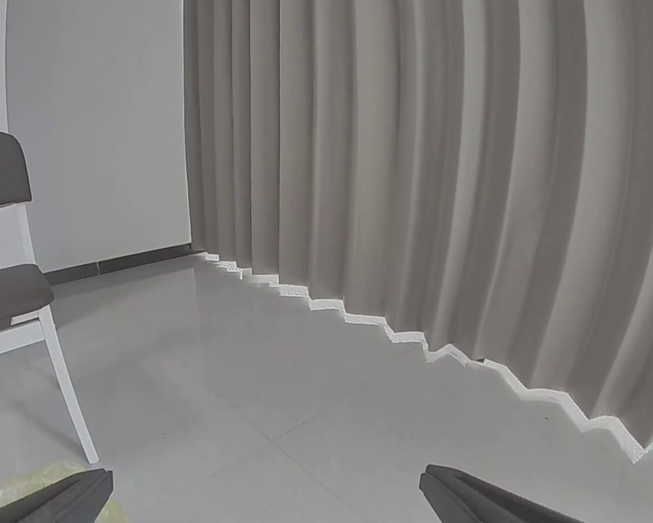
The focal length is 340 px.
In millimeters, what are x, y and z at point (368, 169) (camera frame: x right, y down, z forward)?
(164, -354, 1308)

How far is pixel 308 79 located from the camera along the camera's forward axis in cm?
148.8

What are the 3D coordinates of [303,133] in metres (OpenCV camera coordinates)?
(-0.094, -0.599, 1.561)

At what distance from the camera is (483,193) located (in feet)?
3.504

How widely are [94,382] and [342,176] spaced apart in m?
1.242

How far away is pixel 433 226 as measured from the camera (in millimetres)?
1201

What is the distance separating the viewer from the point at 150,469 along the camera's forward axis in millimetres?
613

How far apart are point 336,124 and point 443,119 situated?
0.469 metres

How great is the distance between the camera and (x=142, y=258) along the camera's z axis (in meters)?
2.094

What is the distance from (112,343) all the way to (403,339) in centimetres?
116.2

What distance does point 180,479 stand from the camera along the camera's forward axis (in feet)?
1.990

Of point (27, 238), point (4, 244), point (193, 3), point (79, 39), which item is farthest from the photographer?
point (193, 3)

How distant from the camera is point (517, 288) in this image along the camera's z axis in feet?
3.466

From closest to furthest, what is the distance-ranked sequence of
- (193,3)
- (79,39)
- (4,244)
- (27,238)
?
(27,238), (4,244), (79,39), (193,3)

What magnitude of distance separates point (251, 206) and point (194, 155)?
0.757 metres

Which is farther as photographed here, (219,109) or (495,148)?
(219,109)

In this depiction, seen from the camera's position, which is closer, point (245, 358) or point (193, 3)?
point (245, 358)

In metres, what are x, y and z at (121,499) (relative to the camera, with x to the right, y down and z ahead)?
(-0.421, 0.503, 0.519)

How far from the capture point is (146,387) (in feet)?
2.957

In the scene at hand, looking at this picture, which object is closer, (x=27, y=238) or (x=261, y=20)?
(x=27, y=238)

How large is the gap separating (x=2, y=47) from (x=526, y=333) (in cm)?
211.3

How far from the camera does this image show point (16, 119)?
1.358m

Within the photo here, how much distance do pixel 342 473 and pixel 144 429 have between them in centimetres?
52.6
